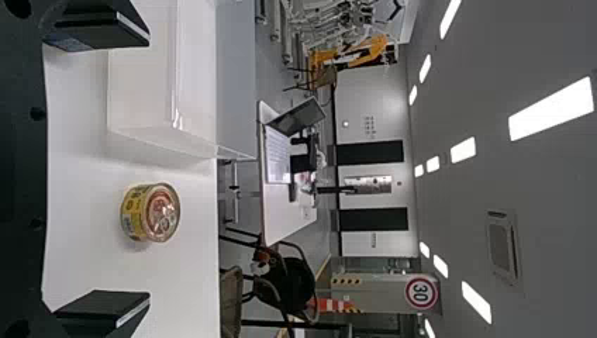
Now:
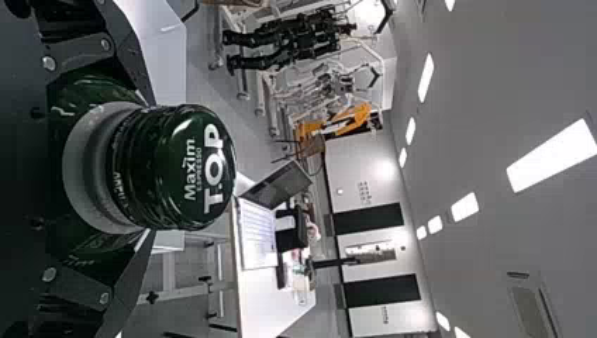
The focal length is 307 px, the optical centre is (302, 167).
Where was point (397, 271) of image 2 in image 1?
[391, 203]
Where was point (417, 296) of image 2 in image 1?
[405, 226]
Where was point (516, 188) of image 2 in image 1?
[512, 136]
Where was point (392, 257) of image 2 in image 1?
[387, 190]
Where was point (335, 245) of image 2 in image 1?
[335, 175]
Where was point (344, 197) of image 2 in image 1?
[349, 130]
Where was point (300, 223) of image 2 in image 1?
[312, 150]
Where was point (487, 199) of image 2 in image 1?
[485, 144]
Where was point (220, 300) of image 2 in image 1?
[235, 208]
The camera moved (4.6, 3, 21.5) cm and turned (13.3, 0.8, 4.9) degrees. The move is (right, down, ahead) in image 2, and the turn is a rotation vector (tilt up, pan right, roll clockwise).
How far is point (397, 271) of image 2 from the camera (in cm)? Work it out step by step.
Same point in image 1: (391, 203)
Lens distortion: small
With the camera's turn undone = (391, 203) rotated by (-13.3, -0.8, -4.9) degrees = (397, 270)
Shift in y = 270 - 271 = -1 px, too small to triangulate
Depth: about 647.0 cm
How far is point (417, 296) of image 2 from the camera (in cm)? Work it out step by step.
Same point in image 1: (405, 226)
Lens distortion: small
With the camera's turn undone = (405, 226) rotated by (-13.3, -0.8, -4.9) degrees = (416, 294)
Shift in y = 294 - 296 = -2 px, too small to triangulate
Depth: about 643.1 cm
